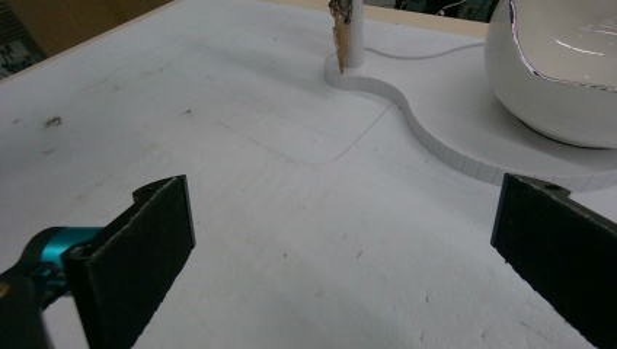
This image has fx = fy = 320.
| direct distance the surface at (213, 98)–the surface at (542, 256) | 12 inches |
| deeper object, the surface at (290, 275) vs the surface at (542, 256) | the surface at (290, 275) |
| less depth (the surface at (130, 229) vs the surface at (219, 309)) | the surface at (130, 229) |
| dist the surface at (219, 309) to the surface at (310, 194) | 4 inches |
| the surface at (290, 275) to the surface at (165, 131) dist | 8 inches |
| the surface at (213, 98) z-depth | 13 inches |
